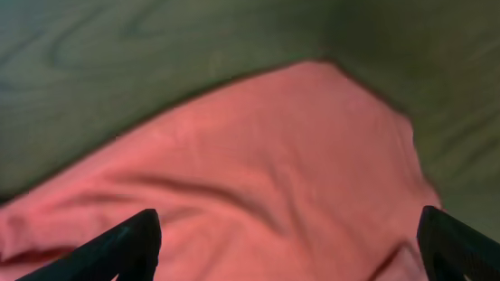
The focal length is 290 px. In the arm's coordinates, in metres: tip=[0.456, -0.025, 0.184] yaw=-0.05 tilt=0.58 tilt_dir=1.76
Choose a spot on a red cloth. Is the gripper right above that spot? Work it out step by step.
Red cloth: pixel (270, 188)
Where the gripper would land: (317, 187)
Gap right in the image ≈ -0.046 m
Gap up in the image ≈ -0.002 m
Image right, in the arm's axes = (cos(yaw), sin(yaw)) = (cos(-0.05), sin(-0.05)) = (0.999, -0.050)
Image up, in the arm's axes = (-sin(yaw), cos(yaw)) = (0.050, 0.999)
Move = gap right × image right + gap up × image up = -0.046 × (0.999, -0.050) + (-0.002) × (0.050, 0.999) = (-0.046, 0.000) m
Goal = tip + move = (0.456, -0.025) + (-0.046, 0.000) = (0.410, -0.025) m
Distance to move = √((-0.046)² + 0.000²) = 0.046 m
Lined up (within 0.02 m)? 0.046 ≥ 0.02, so no
